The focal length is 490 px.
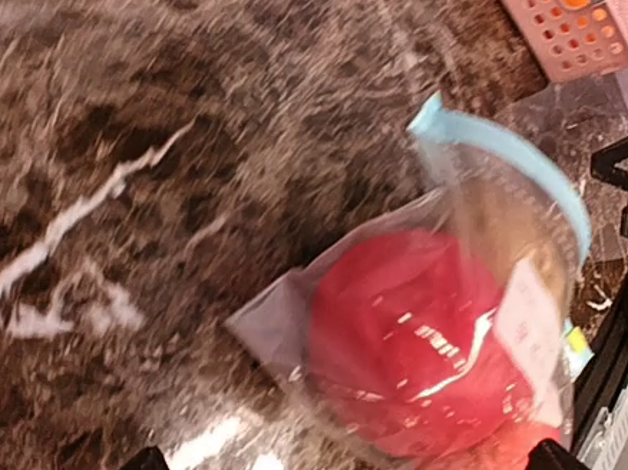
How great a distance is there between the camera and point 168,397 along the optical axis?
0.496ft

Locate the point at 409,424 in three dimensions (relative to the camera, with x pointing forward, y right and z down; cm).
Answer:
(13.7, 2.8, 5.7)

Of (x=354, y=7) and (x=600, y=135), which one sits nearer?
(x=354, y=7)

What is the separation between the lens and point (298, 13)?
210mm

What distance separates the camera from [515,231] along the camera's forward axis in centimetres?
14.8

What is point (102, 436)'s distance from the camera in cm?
13.6

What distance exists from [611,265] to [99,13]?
0.430 meters

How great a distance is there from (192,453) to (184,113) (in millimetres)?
119

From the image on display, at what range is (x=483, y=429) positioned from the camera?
0.141 m

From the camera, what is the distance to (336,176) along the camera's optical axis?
0.208 m

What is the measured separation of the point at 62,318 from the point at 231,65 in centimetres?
11.4

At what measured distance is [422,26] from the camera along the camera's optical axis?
0.267 metres

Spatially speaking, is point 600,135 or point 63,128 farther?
point 600,135

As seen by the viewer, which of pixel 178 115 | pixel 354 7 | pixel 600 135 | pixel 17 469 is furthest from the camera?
pixel 600 135

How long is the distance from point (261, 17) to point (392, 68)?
0.079 m

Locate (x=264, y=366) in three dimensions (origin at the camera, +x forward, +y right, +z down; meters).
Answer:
(0.170, -0.018, 0.046)

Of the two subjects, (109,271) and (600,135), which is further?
(600,135)

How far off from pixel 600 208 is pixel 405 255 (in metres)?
0.334

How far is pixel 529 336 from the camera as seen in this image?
14.3 centimetres

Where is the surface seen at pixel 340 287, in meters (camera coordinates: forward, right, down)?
(0.147, 0.008, 0.016)

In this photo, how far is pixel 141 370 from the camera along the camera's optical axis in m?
0.148

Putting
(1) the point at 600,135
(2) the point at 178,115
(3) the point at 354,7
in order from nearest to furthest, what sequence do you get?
(2) the point at 178,115 → (3) the point at 354,7 → (1) the point at 600,135

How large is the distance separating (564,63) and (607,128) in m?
0.151
